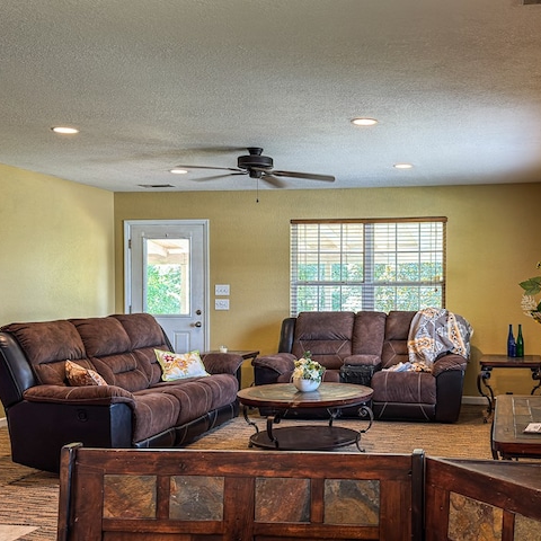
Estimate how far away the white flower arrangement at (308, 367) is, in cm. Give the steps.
Opposite edges: (293, 369), (325, 369)
Real size ~ 23.6 cm
Apparent size = 325 - 293 = 32 px
Focal length ~ 710 px
Depth = focal length * real size / apparent size = 710 * 23.6 / 32 = 523.6 cm
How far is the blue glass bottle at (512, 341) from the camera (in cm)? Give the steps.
Opposite edges: (511, 324), (511, 358)
Real size ~ 33.6 cm
Apparent size = 358 - 324 = 34 px
Depth = focal length * real size / apparent size = 710 * 33.6 / 34 = 701.6 cm
